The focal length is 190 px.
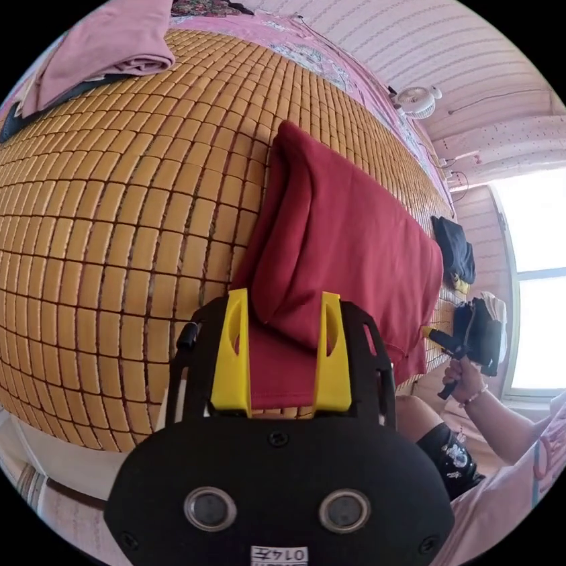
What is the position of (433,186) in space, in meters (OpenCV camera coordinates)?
(0.724, -0.477, 0.675)

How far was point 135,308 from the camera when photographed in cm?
13.3

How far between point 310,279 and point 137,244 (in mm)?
166

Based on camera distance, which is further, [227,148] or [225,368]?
[227,148]

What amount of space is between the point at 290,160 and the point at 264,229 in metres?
0.097

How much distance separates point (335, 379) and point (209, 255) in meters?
0.153

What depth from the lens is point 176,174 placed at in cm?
15.9

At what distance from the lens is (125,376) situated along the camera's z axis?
119 millimetres

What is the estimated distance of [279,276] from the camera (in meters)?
0.170

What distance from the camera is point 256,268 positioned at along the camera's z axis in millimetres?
185

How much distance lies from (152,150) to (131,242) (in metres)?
0.106

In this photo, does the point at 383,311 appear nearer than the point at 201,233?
No

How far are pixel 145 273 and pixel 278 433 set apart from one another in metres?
0.161

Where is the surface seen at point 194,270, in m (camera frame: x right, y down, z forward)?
(-0.081, -0.012, 0.163)

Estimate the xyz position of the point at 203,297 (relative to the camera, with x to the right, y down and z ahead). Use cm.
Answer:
(-7.4, 1.3, 16.6)

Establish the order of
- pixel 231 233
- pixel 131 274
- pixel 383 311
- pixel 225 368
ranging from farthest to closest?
pixel 383 311
pixel 231 233
pixel 131 274
pixel 225 368

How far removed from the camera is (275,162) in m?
0.213

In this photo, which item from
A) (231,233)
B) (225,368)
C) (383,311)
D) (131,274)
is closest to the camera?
(225,368)

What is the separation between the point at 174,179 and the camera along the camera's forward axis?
0.515ft

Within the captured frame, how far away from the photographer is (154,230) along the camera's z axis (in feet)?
0.480

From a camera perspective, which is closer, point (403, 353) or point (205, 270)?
point (205, 270)

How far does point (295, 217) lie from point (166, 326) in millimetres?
158

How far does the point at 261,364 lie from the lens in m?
0.177
